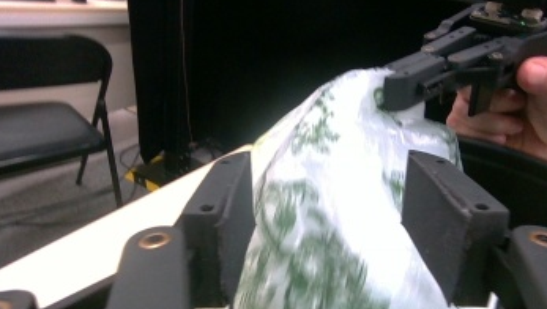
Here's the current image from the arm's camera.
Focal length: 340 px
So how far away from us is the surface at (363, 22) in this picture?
113.2 centimetres from the camera.
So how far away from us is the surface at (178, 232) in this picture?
6.9 centimetres from the camera.
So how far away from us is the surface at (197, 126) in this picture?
165.0 centimetres from the camera.
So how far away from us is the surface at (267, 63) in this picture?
138.3 centimetres from the camera.
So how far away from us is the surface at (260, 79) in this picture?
142.1 centimetres from the camera.
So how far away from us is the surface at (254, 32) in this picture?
136.9 centimetres from the camera.
